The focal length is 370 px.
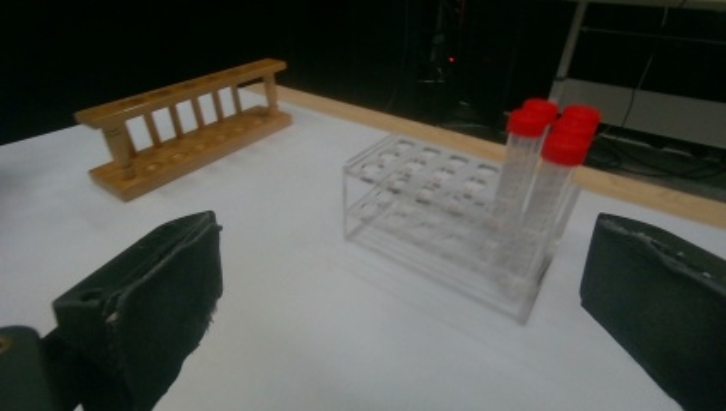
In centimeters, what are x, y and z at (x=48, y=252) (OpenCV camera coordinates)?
(-26.1, 4.0, 30.7)

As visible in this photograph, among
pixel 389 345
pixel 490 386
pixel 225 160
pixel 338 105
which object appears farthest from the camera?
pixel 338 105

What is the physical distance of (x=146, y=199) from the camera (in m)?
0.372

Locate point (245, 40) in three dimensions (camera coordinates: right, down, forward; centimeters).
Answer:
(-46.4, -65.6, 147.7)

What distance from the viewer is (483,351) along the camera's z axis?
0.233 m

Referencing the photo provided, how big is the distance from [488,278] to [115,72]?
1190 millimetres

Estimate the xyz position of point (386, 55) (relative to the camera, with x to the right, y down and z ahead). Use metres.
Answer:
(0.100, -0.626, 1.558)

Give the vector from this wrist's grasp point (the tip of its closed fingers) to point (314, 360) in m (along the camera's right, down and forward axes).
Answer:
(-0.038, 0.089, 0.116)

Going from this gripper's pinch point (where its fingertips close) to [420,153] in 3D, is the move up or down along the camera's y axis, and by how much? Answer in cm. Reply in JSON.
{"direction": "up", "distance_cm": 4.9}

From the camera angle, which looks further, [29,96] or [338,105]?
[29,96]

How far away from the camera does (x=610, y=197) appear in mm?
412

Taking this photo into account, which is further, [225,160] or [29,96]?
[29,96]

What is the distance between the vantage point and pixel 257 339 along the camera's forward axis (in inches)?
9.44

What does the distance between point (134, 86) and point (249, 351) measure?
115.9cm

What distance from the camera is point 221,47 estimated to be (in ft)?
4.516

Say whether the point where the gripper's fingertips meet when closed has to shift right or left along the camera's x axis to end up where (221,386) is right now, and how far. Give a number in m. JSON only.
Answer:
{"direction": "left", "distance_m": 0.090}

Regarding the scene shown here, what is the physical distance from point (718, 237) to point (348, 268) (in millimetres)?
323

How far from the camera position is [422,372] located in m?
0.221

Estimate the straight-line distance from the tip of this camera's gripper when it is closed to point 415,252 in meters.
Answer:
0.201

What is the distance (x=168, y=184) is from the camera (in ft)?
1.294

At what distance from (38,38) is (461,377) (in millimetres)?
1158

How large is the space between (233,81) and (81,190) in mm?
198

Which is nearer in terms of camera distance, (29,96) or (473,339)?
(473,339)

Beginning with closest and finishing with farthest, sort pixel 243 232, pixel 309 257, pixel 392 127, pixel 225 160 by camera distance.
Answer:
pixel 309 257 → pixel 243 232 → pixel 225 160 → pixel 392 127

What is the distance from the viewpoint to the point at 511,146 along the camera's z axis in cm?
23.0

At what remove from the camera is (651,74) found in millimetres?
1546

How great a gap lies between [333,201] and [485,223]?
0.574 feet
